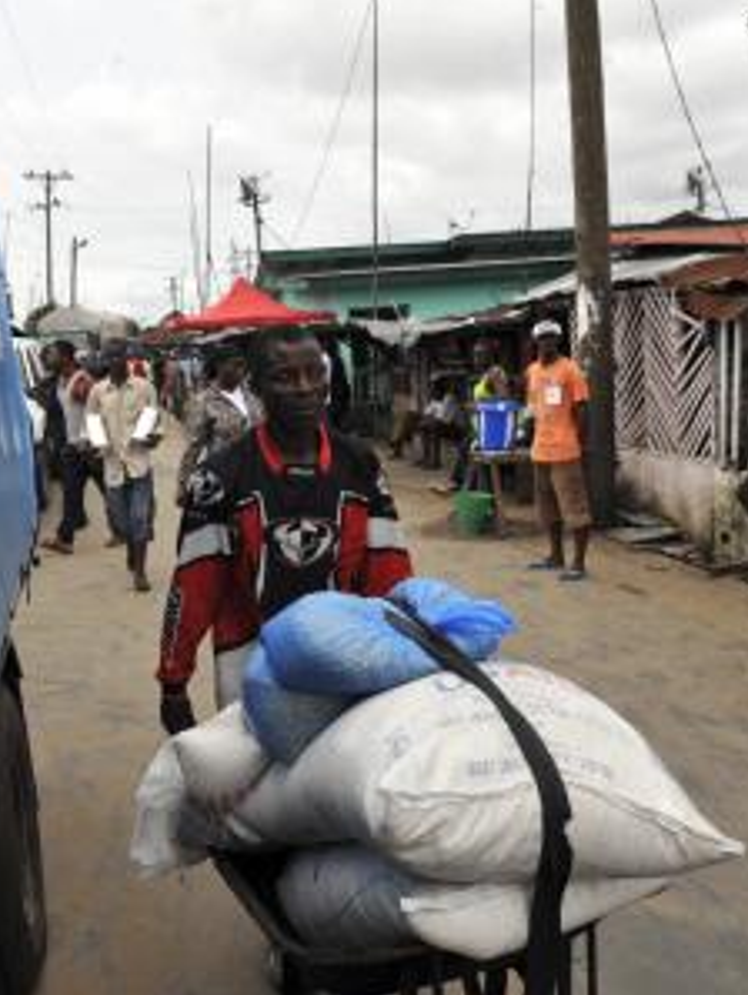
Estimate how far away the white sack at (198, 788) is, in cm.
263.2
